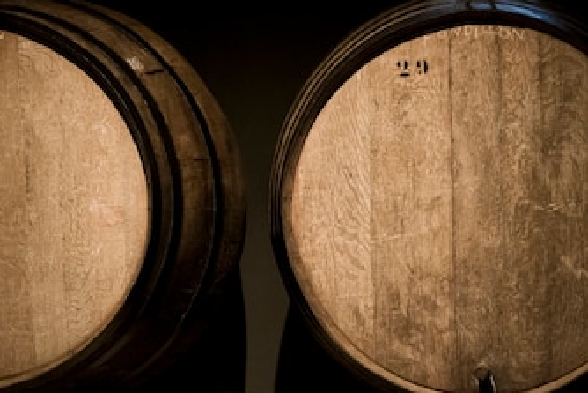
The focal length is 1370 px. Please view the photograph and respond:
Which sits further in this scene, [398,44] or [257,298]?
[257,298]

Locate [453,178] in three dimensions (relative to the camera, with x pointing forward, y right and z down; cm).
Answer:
(298, 34, -4)

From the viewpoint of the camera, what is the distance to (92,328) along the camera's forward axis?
3001mm

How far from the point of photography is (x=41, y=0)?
10.7 feet

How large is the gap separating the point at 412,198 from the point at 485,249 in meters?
0.19

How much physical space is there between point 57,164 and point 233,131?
0.81 m

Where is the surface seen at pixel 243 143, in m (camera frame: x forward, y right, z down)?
(3.80, -0.14, -0.15)

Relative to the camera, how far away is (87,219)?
3.03 m

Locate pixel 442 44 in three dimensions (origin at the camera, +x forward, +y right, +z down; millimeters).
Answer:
(2989, 320, -327)

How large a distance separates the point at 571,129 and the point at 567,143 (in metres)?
0.03

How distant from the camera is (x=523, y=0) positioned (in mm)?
3015

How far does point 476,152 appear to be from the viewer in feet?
9.77

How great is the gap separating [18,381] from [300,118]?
85 cm

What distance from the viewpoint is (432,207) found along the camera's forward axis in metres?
2.98

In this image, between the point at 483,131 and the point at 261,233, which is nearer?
the point at 483,131

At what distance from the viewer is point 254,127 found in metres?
3.80

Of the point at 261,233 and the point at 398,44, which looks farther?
the point at 261,233

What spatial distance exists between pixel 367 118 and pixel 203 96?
19.9 inches

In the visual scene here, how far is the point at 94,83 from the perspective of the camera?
3030mm

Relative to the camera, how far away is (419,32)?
299 centimetres

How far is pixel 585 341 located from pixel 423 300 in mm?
353
